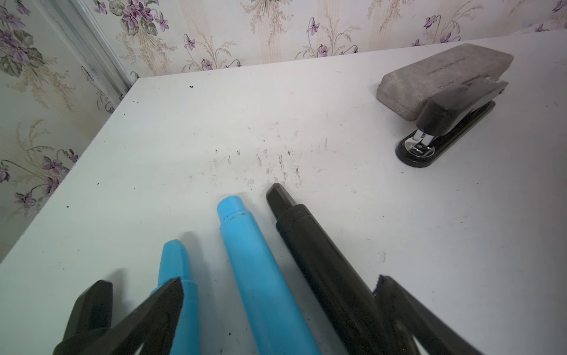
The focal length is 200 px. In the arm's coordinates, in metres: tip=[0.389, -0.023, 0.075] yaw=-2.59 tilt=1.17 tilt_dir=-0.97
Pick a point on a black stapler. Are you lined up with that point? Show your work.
Black stapler: pixel (453, 110)
Going straight down, the gripper lands at: (288, 304)
Offset right in the picture ≈ 0.148 m
Offset up in the picture ≈ 0.125 m
Picture right, in the arm's axes = (cos(yaw), sin(yaw)) = (cos(-2.59), sin(-2.59)) = (-0.852, -0.524)
Picture up, in the arm's axes = (-sin(yaw), cos(yaw)) = (0.524, -0.852)
Move = offset right · picture right + offset up · picture up = 0.148 · (-0.852, -0.524) + 0.125 · (0.524, -0.852) = (-0.061, -0.184) m
New position = tip + move = (0.389, -0.023) + (-0.061, -0.184) = (0.328, -0.207) m
Length of the move = √((-0.061)² + (-0.184)²) = 0.194 m
Lined up (within 0.02 m)? 0.194 ≥ 0.02, so no
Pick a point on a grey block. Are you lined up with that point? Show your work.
Grey block: pixel (408, 85)
Going straight down, the gripper lands at: (288, 304)
Offset right in the picture ≈ 0.153 m
Offset up in the picture ≈ 0.210 m
Picture right, in the arm's axes = (cos(yaw), sin(yaw)) = (cos(-2.59), sin(-2.59)) = (-0.852, -0.524)
Picture up, in the arm's axes = (-sin(yaw), cos(yaw)) = (0.524, -0.852)
Move = offset right · picture right + offset up · picture up = 0.153 · (-0.852, -0.524) + 0.210 · (0.524, -0.852) = (-0.020, -0.259) m
New position = tip + move = (0.389, -0.023) + (-0.020, -0.259) = (0.369, -0.282) m
Length of the move = √((-0.020)² + (-0.259)²) = 0.260 m
Lined up (within 0.02 m)? 0.260 ≥ 0.02, so no
